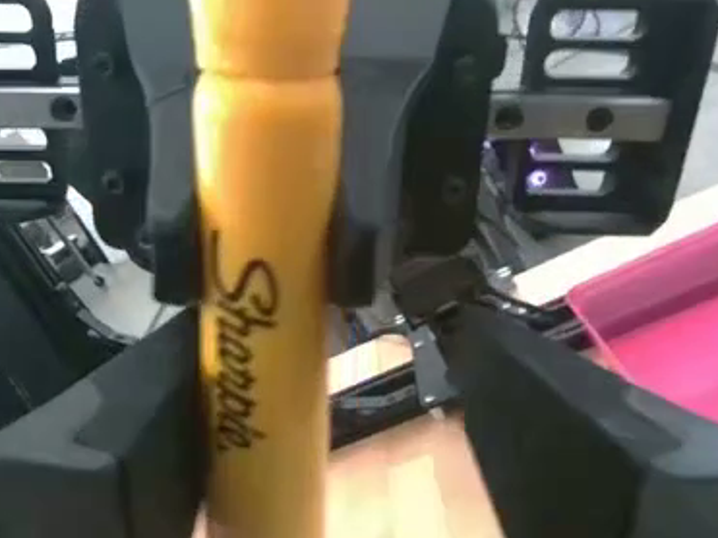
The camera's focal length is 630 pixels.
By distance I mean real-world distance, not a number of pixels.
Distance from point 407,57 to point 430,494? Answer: about 517 mm
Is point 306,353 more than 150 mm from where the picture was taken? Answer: no
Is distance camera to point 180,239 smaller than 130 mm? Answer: yes
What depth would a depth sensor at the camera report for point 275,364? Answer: about 79 mm
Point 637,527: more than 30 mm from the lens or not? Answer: yes
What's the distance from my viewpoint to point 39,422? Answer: about 62 mm
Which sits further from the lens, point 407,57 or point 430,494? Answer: point 430,494
